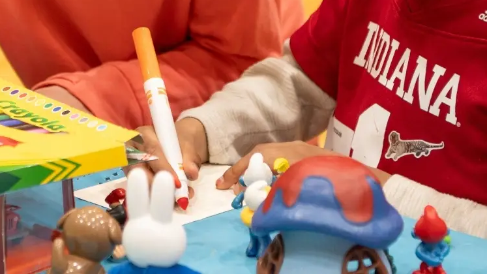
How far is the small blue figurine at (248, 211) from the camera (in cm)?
256.0
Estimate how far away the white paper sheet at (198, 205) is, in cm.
266.0
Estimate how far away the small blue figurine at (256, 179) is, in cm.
259.5
